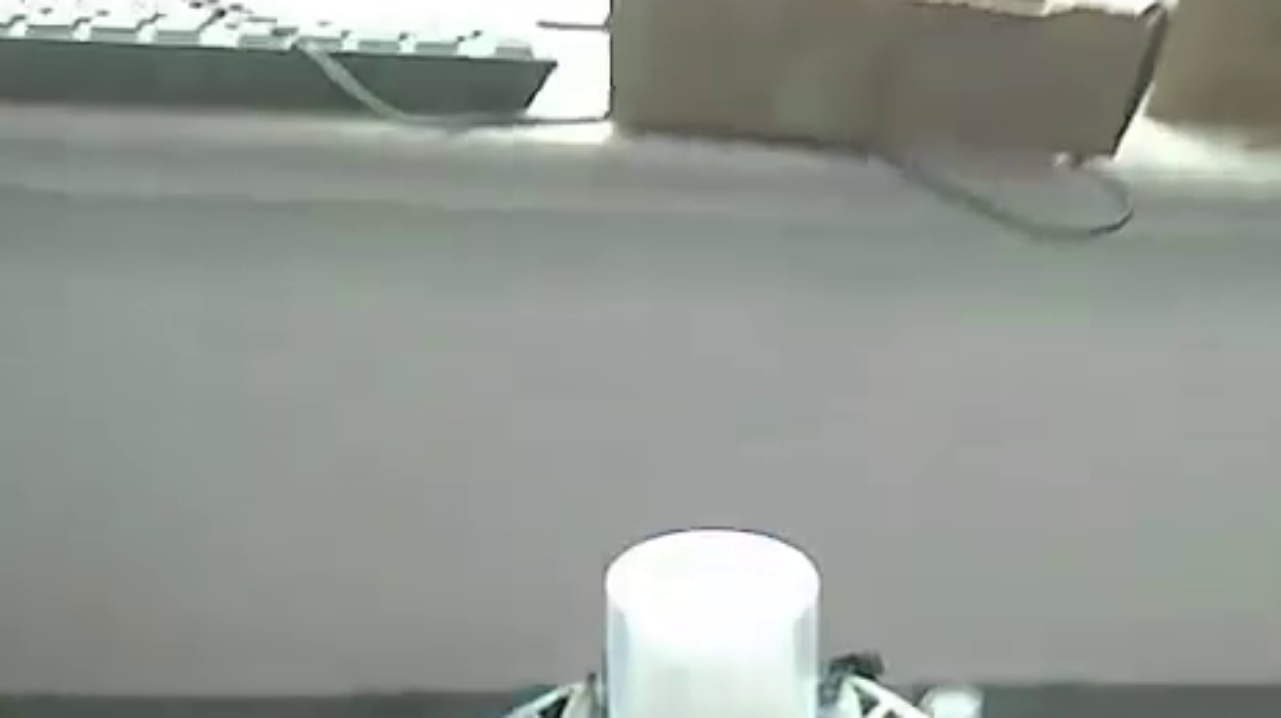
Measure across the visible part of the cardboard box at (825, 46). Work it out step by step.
Actual span: about 18.2 cm
Edge pixels: (612, 39), (1155, 57)
Span in pixels = sqrt((1155 - 612)^2 + (57 - 39)^2) = 543 px
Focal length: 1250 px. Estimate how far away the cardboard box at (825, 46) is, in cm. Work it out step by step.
Distance = focal length * actual span / span in pixels = 1250 * 18.2 / 543 = 41.9 cm
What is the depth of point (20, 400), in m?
0.498
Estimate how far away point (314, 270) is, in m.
0.486
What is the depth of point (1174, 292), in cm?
53.6
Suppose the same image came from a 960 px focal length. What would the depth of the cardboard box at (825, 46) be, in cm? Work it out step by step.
Distance = focal length * actual span / span in pixels = 960 * 18.2 / 543 = 32.2 cm
